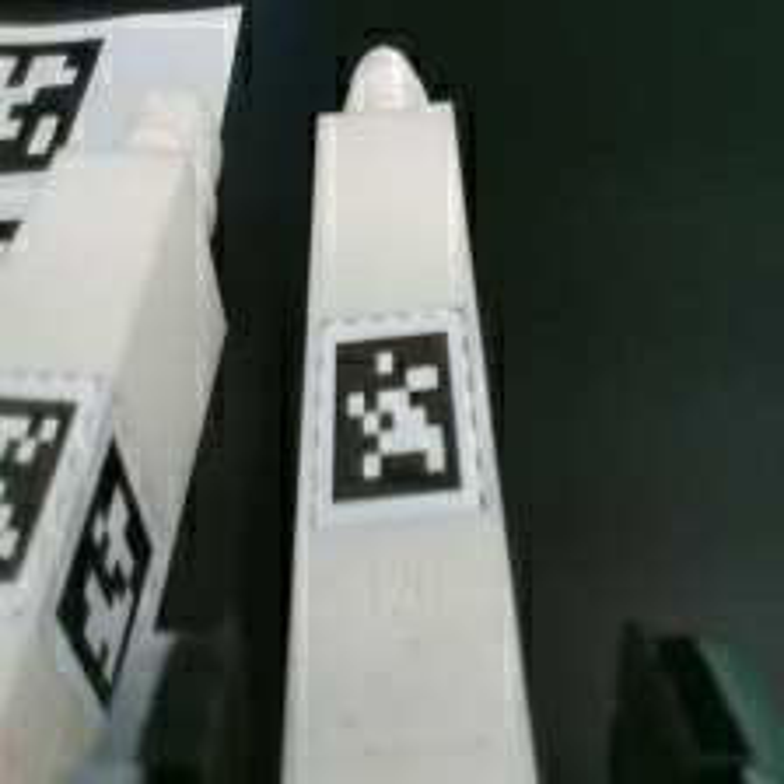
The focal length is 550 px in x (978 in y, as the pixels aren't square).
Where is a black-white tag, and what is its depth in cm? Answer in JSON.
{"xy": [397, 407], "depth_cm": 8.5}
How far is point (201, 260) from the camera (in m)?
0.124
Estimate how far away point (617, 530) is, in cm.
11.0
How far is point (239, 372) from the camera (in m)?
0.132
